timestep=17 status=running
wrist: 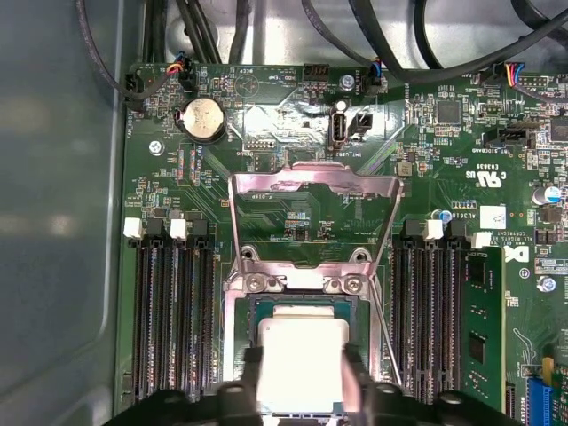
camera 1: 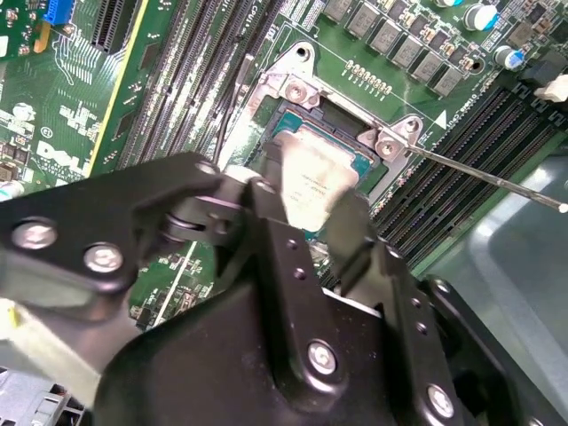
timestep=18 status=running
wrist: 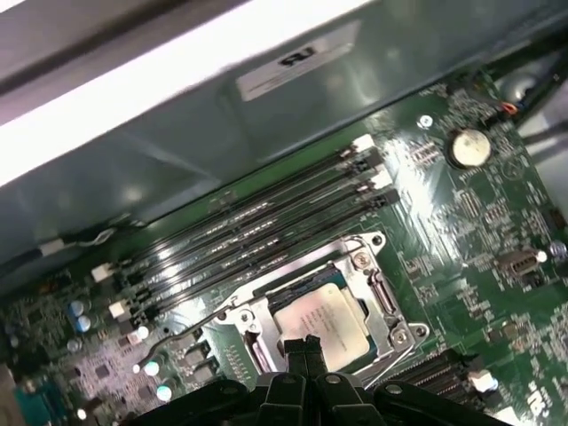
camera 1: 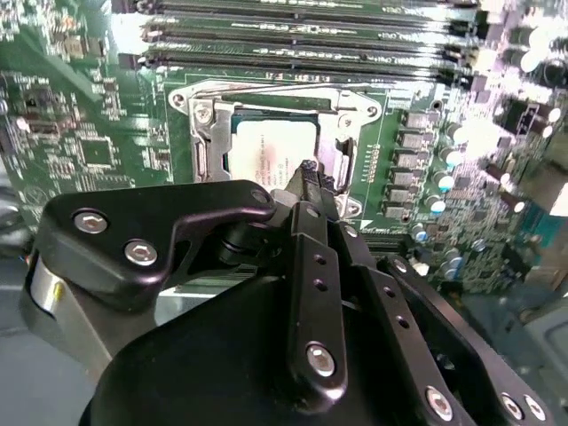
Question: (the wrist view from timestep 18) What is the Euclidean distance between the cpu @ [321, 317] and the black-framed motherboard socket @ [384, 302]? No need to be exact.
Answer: Just about 3cm.

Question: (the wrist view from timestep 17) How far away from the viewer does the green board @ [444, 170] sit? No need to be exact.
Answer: Roughly 18cm from the viewpoint.

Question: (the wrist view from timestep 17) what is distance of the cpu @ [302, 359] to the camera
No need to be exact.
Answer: That's 16cm.

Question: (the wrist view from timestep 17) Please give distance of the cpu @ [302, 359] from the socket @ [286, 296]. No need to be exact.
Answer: My estimate is 3cm.

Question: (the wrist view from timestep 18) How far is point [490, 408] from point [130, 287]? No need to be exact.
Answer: I'd say 21cm.

